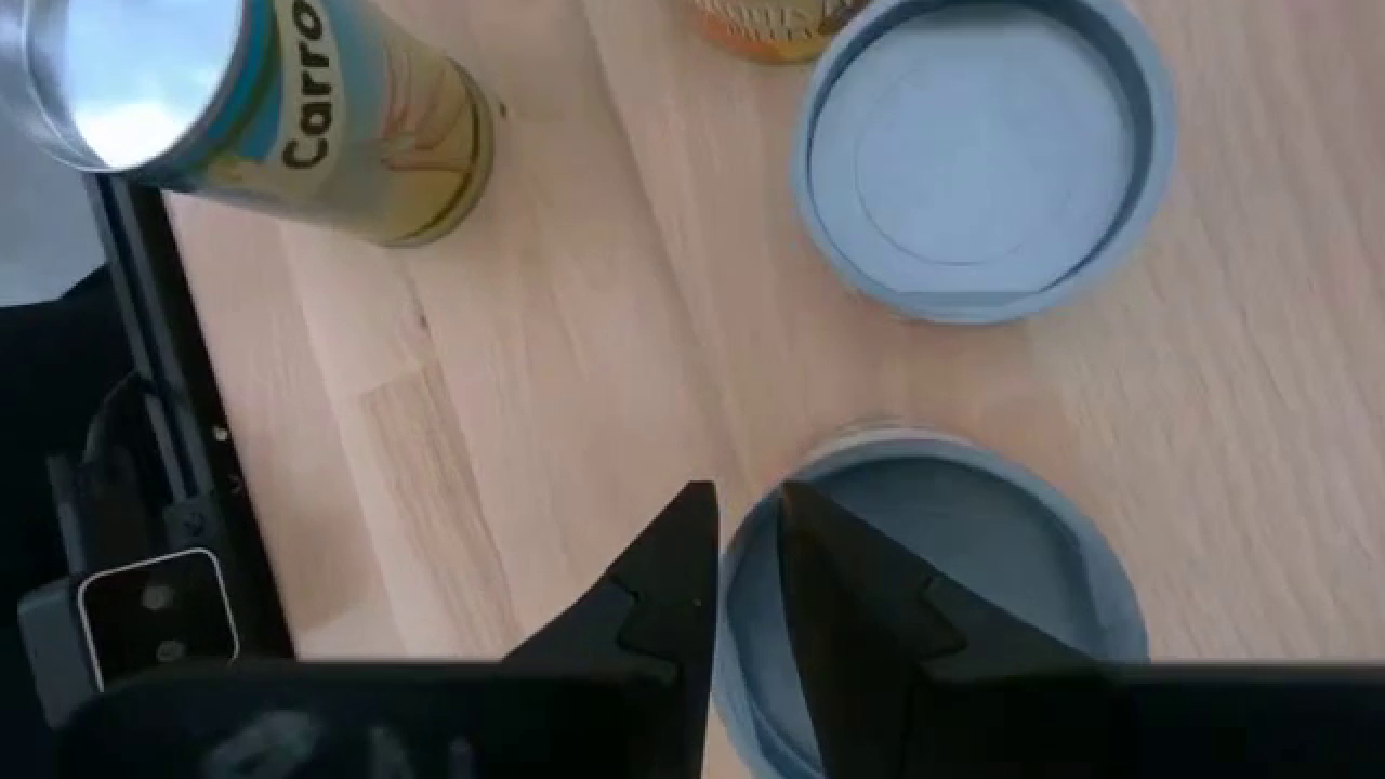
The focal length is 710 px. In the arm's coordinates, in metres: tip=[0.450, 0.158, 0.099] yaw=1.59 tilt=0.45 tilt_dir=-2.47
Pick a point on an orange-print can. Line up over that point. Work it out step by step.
Orange-print can: pixel (790, 35)
Spot straight below the gripper: (803, 466)
Offset right in the image ≈ -0.002 m
Offset up in the image ≈ 0.094 m
Image right, in the arm's axes = (cos(yaw), sin(yaw)) = (cos(1.59), sin(1.59)) = (-0.019, 1.000)
Image up, in the arm's axes = (-sin(yaw), cos(yaw)) = (-1.000, -0.019)
Move = offset right · image right + offset up · image up = -0.002 · (-0.019, 1.000) + 0.094 · (-1.000, -0.019) = (-0.094, -0.004) m
Goal = tip + move = (0.450, 0.158) + (-0.094, -0.004) = (0.356, 0.154) m
Length of the move = √((-0.094)² + (-0.004)²) = 0.094 m
Lined up before moving (within 0.02 m)? 0.094 ≥ 0.02, so no
